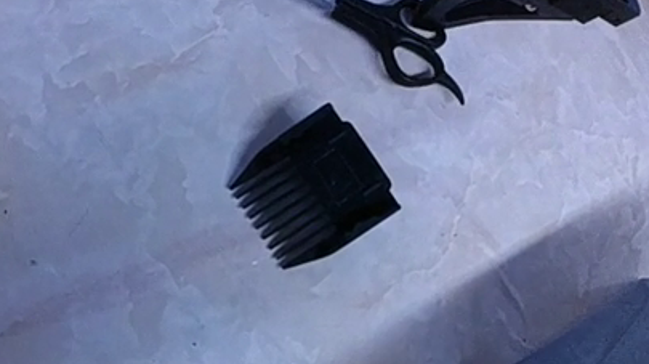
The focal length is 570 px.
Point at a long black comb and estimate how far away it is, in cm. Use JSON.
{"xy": [314, 190], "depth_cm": 22.2}
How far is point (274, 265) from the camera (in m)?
0.224
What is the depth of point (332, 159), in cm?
22.1
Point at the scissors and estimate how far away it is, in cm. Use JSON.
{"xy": [382, 24], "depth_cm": 25.7}
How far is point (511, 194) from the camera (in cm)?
25.9
